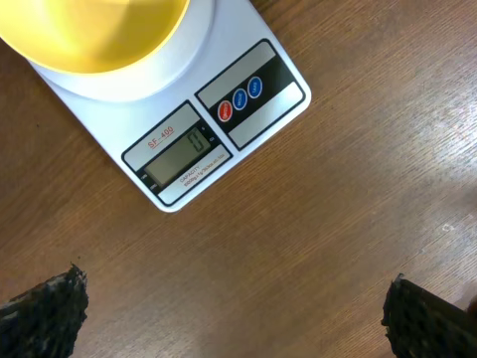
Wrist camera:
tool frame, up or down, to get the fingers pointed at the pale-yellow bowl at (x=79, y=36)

Up

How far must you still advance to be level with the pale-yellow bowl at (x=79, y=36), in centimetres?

16.1 cm

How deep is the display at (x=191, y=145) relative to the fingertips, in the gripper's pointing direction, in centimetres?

16.6 cm

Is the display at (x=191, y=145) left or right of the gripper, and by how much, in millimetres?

Left by 38 mm

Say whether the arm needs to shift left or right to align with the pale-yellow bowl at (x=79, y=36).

Left

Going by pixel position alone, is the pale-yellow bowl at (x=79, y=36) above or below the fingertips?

Above

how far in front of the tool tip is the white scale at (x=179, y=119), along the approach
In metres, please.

0.168 m

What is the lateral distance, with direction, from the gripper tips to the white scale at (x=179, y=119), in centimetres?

Left by 4.6 cm

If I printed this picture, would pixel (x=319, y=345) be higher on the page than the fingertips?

No

